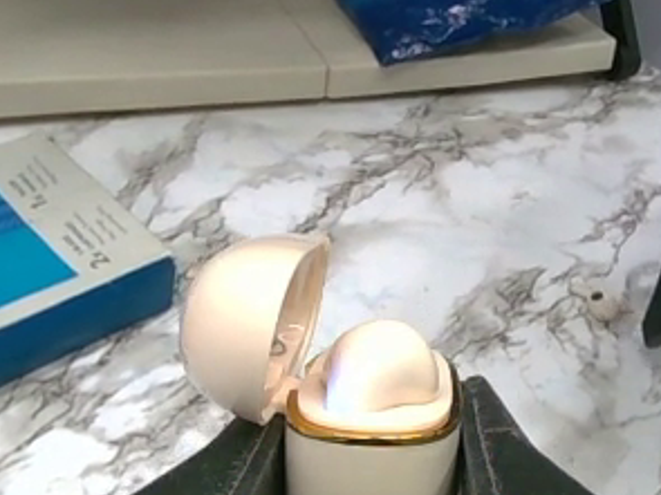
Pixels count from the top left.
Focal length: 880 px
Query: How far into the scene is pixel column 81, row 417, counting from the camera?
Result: 14.6 inches
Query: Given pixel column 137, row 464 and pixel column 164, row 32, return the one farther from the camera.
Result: pixel column 164, row 32
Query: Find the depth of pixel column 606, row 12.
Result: 26.3 inches
